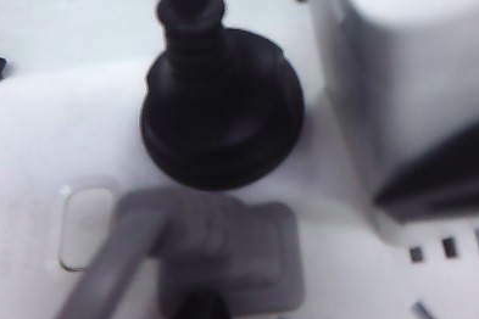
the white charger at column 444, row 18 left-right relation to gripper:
right
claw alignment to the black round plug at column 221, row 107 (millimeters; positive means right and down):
(2, -25)
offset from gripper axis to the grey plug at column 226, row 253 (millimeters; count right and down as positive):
(3, -3)
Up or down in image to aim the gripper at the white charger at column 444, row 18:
up
